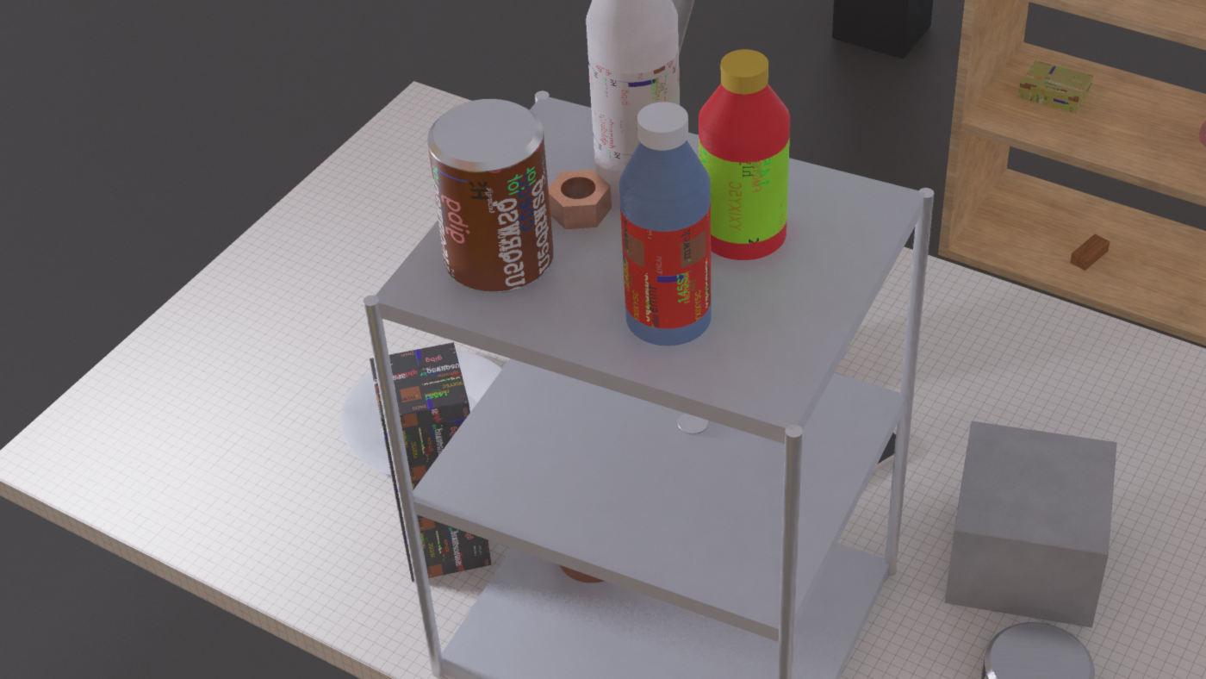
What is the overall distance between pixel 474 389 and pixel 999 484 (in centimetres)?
50.6

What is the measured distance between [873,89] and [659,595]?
2242 mm

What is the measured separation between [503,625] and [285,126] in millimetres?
2042

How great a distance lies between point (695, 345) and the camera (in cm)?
117.1

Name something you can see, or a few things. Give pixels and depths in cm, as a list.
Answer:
- can (492,195): 115.3 cm
- bottle (746,159): 116.9 cm

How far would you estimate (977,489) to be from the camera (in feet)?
4.89

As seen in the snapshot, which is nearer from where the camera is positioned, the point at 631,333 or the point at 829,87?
the point at 631,333

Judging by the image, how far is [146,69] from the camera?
3.54 m

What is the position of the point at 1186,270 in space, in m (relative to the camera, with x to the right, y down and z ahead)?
(0.945, -0.112, 2.966)

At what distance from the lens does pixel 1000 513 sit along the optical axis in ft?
4.83

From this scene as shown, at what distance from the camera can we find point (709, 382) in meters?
1.15

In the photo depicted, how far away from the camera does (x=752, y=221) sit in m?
1.21

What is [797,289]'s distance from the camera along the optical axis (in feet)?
3.95

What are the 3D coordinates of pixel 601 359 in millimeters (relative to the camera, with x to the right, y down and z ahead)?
(-1, 13, 1165)

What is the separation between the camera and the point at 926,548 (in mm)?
1570

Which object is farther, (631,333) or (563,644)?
(563,644)

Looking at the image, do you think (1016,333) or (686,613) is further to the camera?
(1016,333)

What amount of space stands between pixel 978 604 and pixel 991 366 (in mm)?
290
